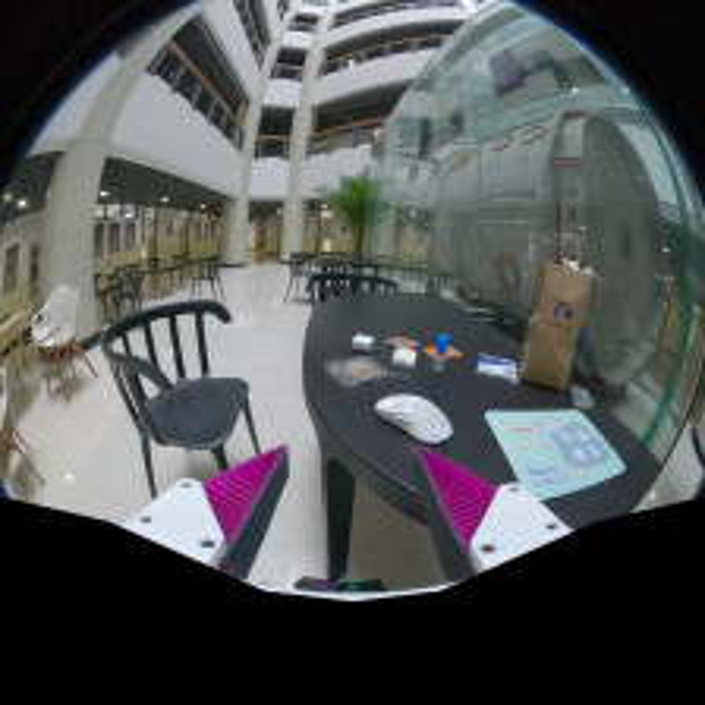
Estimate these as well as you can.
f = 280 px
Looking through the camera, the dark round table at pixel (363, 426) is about 40 centimeters away.
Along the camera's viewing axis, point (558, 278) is 46 centimeters out.
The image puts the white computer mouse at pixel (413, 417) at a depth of 38 centimeters.
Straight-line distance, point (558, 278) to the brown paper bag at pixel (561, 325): 11 centimeters.
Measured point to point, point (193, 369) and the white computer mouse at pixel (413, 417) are 237 centimeters apart.
